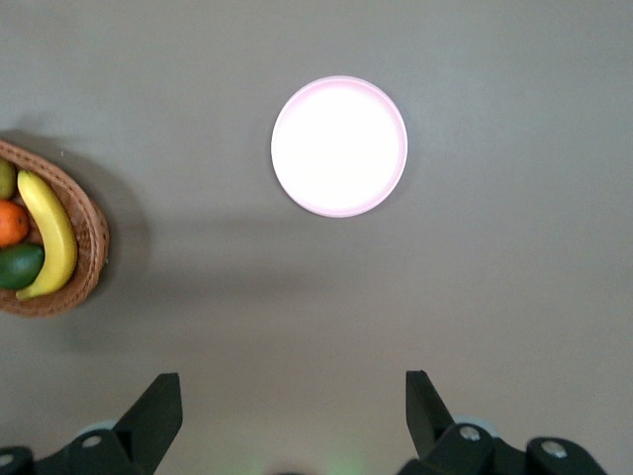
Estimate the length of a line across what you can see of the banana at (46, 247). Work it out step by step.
True size: about 16.6 cm
Edges: (46, 294), (47, 185)
Apparent size = sqrt((47 - 46)^2 + (294 - 185)^2) = 109 px
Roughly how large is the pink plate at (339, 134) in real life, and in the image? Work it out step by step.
True size: about 20.1 cm
Edges: (339, 76), (339, 217)
Apparent size = 217 - 76 = 141 px
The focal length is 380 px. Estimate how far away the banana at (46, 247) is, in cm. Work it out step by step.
Depth = focal length * true size / apparent size = 380 * 16.6 / 109 = 57.9 cm
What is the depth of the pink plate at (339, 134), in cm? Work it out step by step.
Depth = focal length * true size / apparent size = 380 * 20.1 / 141 = 54.2 cm
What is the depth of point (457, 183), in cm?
57.9
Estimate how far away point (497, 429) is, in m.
0.654
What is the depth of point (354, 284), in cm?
61.5
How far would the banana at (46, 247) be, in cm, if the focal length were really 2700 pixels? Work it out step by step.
Depth = focal length * true size / apparent size = 2700 * 16.6 / 109 = 411.2 cm
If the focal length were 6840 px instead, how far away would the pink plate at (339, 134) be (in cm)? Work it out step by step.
Depth = focal length * true size / apparent size = 6840 * 20.1 / 141 = 975.1 cm
